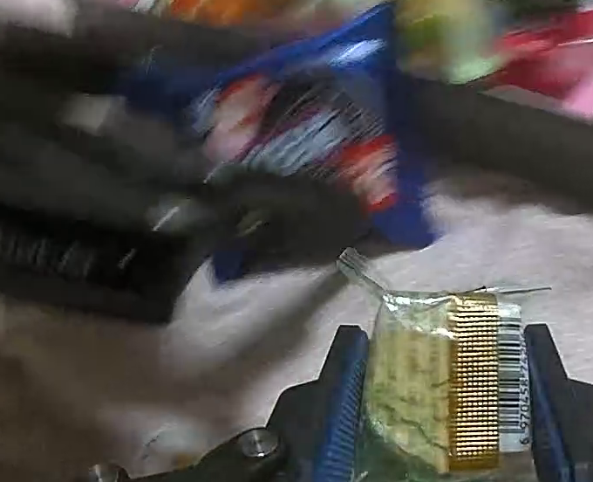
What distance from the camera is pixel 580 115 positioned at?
0.125 meters

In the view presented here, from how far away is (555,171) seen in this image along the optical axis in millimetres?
147

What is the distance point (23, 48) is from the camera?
0.433ft

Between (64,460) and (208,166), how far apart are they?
0.347ft

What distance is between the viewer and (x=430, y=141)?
0.546 ft

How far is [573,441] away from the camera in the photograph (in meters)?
0.072

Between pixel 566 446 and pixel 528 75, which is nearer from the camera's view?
pixel 566 446

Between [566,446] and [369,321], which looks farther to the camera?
[369,321]

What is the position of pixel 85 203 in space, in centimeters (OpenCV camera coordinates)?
(-3.2, -0.5, 7.6)

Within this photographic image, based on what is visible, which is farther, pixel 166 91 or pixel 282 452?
pixel 166 91

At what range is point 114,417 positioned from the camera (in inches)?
5.79

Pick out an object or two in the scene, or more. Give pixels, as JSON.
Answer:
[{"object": "clear cracker packet", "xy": [442, 377]}]

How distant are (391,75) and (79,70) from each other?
3.76 inches

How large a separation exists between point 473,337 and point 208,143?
0.093m

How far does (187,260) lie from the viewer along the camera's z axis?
0.085 meters

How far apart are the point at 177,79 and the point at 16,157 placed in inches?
3.86

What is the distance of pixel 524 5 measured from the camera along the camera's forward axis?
148 millimetres

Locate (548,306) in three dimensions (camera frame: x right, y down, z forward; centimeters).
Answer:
(6.7, 1.9, 13.3)
